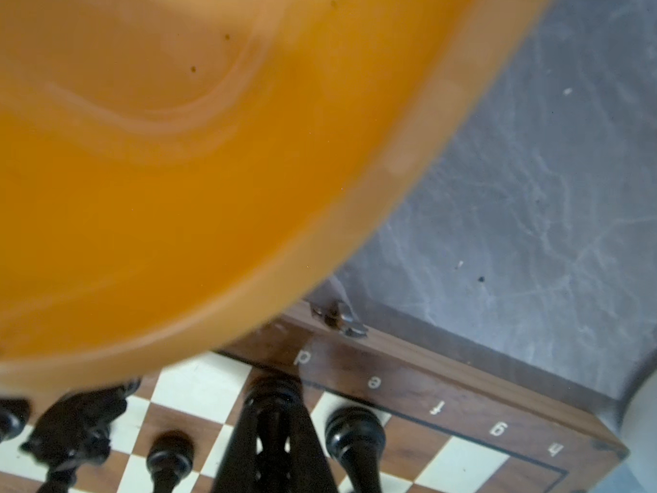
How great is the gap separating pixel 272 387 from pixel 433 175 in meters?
0.08

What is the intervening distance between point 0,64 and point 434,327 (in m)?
0.15

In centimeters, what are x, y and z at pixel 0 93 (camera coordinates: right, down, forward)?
(-7.8, -3.4, 6.4)

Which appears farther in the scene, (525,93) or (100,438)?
(525,93)

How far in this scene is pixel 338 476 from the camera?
124 mm

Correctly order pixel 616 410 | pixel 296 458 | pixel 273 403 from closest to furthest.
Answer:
pixel 296 458 → pixel 273 403 → pixel 616 410

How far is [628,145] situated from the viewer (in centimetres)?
10.9

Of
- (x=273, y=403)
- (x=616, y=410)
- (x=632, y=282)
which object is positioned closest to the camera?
(x=273, y=403)

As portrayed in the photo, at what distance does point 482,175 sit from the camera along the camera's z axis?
0.10 metres

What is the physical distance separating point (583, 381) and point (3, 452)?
217 mm

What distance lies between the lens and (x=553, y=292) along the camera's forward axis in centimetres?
12.7

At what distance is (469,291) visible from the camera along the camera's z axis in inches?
4.77

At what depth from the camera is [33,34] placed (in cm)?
6.5

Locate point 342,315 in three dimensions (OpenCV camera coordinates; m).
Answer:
(0.003, 0.020, 0.107)

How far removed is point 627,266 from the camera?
5.02 inches

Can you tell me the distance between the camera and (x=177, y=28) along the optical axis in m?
0.07

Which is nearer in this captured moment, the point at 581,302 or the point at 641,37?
the point at 641,37

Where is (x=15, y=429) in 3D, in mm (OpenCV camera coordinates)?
(-97, 54, 87)

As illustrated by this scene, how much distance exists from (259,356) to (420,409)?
0.06 m

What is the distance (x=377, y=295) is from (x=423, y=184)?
0.04m

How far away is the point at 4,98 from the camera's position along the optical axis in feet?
0.21

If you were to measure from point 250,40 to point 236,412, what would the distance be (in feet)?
0.34

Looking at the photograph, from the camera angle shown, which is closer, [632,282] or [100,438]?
[100,438]
